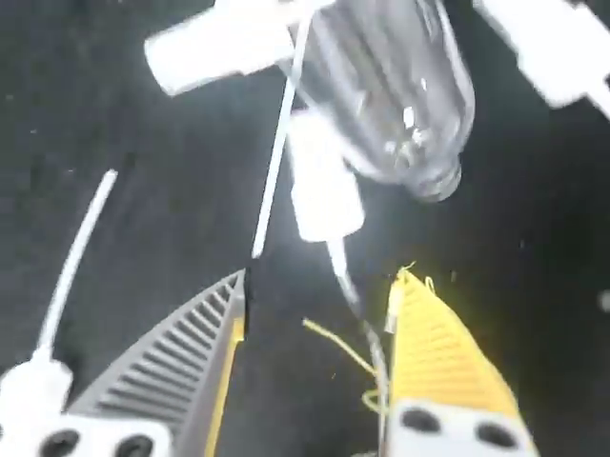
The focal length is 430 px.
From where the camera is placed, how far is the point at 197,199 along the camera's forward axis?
0.550 ft

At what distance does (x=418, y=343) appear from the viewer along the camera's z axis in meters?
0.101

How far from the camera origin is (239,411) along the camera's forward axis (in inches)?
7.88

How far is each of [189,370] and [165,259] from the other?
0.092 metres

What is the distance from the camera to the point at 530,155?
0.163 m

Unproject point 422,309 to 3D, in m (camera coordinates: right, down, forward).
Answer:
(0.033, 0.023, 0.112)

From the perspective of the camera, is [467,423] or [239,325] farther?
[239,325]

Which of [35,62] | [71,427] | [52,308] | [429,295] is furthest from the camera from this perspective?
[52,308]

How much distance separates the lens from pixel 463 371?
0.295ft

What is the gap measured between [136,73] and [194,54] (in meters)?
0.025

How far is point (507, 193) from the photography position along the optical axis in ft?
0.551

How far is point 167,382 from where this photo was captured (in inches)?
3.41

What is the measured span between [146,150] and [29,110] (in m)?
0.043

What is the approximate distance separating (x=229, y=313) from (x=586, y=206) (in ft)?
0.477

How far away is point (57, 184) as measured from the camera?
0.166 metres

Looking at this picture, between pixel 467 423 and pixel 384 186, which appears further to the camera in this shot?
pixel 384 186

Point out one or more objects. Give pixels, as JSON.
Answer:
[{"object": "clear bottle", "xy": [392, 94]}]

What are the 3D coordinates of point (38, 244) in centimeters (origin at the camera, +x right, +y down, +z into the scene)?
(-10.2, 0.9, 17.4)
